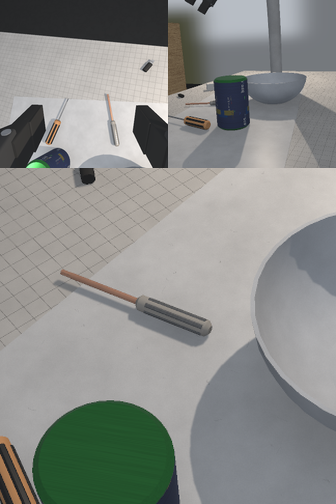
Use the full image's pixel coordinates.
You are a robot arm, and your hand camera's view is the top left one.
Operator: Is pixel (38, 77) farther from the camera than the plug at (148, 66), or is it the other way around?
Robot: Pixel (38, 77) is further.
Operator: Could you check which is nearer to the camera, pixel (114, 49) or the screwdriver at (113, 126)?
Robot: The screwdriver at (113, 126) is nearer.
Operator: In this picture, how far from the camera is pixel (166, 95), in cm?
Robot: I'd say 34 cm.
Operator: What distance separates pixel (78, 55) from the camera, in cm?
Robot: Depth: 43 cm.
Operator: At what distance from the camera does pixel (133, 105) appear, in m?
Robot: I'd say 0.36 m.
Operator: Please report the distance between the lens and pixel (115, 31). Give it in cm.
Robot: Pixel (115, 31) sits about 145 cm away.
